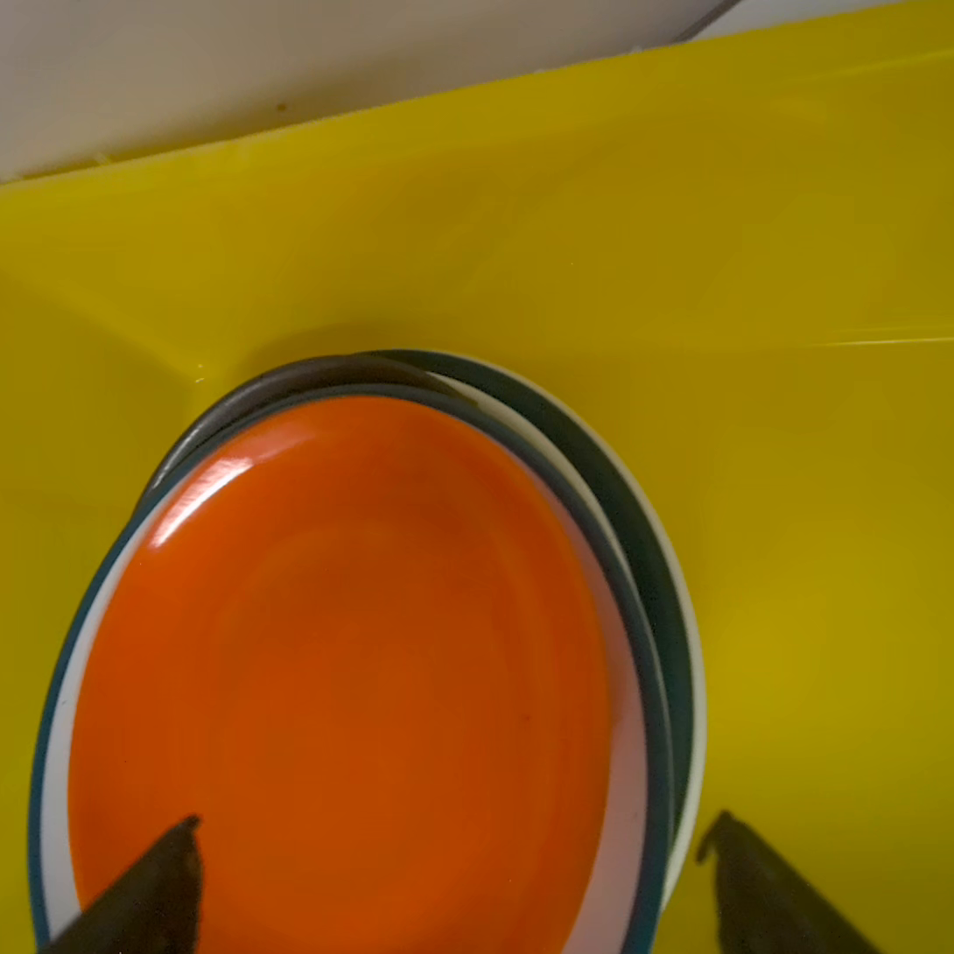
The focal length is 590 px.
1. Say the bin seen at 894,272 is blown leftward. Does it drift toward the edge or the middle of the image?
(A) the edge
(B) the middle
(B)
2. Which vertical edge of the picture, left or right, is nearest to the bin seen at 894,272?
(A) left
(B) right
(B)
